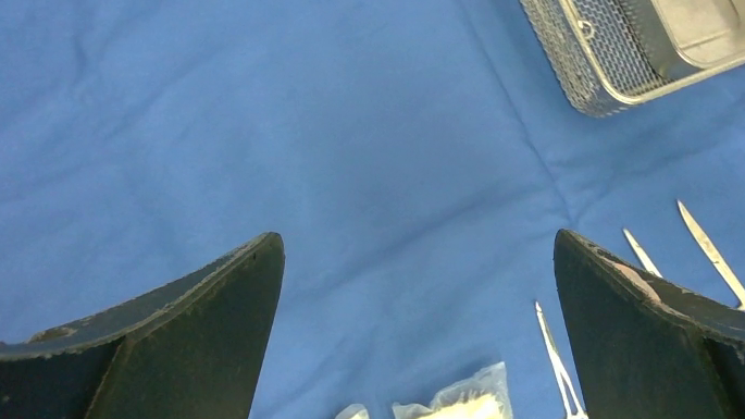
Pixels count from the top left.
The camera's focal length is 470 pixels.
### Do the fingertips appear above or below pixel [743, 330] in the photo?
The fingertips appear above pixel [743, 330] in the photo.

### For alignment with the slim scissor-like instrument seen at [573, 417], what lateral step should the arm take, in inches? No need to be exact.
My estimate is 5 inches to the right.

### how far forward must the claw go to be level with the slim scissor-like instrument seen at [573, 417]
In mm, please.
Roughly 14 millimeters ahead of the tips.

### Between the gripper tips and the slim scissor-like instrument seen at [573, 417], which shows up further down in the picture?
The slim scissor-like instrument seen at [573, 417] is further down in the picture.

